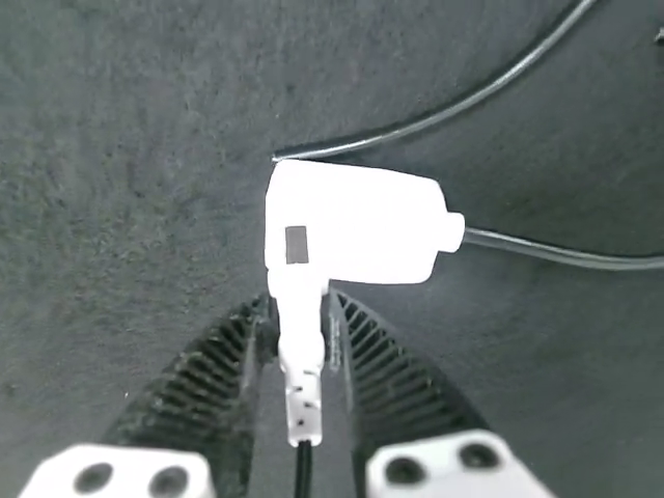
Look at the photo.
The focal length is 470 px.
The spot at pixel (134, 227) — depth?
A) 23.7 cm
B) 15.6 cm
B)
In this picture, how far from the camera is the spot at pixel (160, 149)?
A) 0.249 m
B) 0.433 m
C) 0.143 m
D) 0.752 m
C)
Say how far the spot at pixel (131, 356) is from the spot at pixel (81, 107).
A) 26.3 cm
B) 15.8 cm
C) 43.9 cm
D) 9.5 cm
D)
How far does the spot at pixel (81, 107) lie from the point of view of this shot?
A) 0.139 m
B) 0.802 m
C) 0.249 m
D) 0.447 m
A)
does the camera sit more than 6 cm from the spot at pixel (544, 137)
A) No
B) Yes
B)
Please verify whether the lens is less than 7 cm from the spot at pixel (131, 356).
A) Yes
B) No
B)
